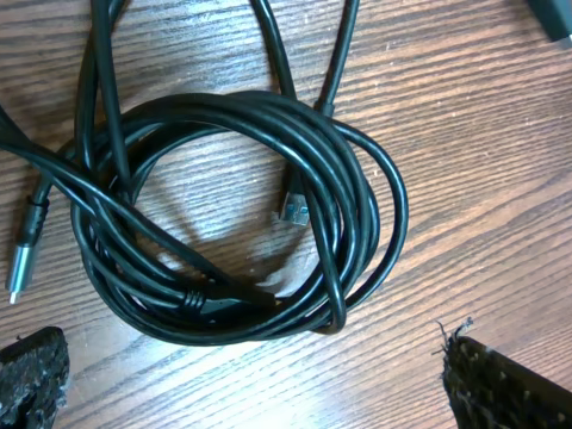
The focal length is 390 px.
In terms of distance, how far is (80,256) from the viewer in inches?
5.68

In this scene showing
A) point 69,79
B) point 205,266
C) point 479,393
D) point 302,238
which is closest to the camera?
point 479,393

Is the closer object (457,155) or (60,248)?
(60,248)

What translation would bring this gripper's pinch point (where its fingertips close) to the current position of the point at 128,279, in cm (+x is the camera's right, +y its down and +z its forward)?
(-5.1, -1.0, 4.4)

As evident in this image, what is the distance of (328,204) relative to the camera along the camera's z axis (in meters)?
0.14

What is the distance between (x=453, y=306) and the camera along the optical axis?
22.2 centimetres

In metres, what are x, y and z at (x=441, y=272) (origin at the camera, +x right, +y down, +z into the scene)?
(0.081, 0.030, 0.209)

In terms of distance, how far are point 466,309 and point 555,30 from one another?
0.14m

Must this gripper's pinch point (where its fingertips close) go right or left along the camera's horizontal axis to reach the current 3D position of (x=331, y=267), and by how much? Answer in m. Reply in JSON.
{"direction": "right", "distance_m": 0.023}

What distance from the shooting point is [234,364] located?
188 mm

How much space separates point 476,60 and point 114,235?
0.524 ft

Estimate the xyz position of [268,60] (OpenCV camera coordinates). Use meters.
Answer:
(-0.007, -0.056, 0.140)

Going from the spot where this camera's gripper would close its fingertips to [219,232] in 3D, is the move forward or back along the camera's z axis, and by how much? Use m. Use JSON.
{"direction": "forward", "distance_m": 0.064}

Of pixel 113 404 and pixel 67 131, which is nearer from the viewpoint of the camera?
pixel 67 131

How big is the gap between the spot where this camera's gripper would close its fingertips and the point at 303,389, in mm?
132

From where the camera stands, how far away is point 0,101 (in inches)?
4.62

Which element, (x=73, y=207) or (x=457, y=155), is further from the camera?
(x=457, y=155)

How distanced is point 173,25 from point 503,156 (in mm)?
160

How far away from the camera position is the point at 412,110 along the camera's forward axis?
16.6cm

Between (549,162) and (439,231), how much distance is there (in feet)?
0.22

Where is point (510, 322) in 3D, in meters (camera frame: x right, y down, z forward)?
(0.137, 0.066, 0.245)

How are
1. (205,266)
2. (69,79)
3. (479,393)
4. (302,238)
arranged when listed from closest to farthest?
(479,393)
(69,79)
(205,266)
(302,238)

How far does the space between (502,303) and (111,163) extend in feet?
0.74

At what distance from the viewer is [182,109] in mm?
118

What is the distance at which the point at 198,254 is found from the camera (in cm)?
14.7

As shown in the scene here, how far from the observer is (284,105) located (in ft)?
0.42

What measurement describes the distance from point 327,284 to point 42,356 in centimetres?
9.2
